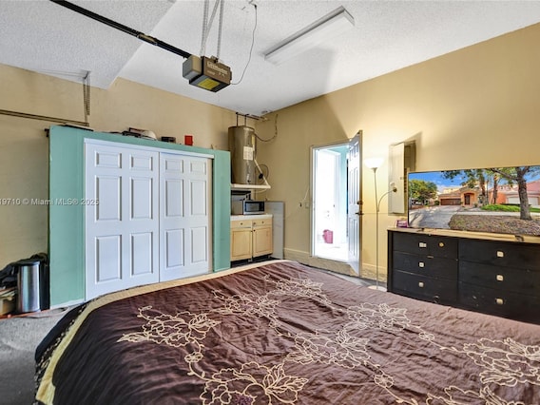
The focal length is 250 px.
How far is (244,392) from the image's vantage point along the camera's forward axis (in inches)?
29.3

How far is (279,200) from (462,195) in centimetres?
299

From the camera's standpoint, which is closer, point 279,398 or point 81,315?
point 279,398

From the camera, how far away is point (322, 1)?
218cm

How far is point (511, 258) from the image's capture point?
222 cm

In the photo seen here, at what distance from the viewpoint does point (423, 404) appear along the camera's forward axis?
68 cm

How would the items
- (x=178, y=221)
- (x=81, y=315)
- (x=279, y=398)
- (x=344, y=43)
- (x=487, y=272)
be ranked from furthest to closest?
1. (x=178, y=221)
2. (x=344, y=43)
3. (x=487, y=272)
4. (x=81, y=315)
5. (x=279, y=398)

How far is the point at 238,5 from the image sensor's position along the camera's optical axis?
2243 millimetres

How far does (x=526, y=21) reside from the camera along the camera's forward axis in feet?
7.89

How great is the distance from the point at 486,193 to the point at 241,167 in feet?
11.6

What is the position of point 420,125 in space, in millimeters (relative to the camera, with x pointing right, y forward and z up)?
(1956, 3198, 1001)

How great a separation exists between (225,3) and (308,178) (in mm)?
2800

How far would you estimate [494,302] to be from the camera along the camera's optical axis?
2283mm

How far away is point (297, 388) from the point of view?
76 cm

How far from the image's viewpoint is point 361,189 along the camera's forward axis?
3.63 metres

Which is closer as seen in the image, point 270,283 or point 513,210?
point 270,283

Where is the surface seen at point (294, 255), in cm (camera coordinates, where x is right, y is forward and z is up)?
(47, 475, -99)

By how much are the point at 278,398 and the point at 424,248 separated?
263 cm

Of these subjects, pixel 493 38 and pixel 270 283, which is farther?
pixel 493 38

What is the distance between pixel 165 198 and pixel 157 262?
2.90 ft

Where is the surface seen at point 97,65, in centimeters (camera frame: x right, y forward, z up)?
(-193, 295, 154)

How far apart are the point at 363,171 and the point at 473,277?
74.2 inches

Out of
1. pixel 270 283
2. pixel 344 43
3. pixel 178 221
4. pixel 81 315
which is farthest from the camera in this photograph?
pixel 178 221
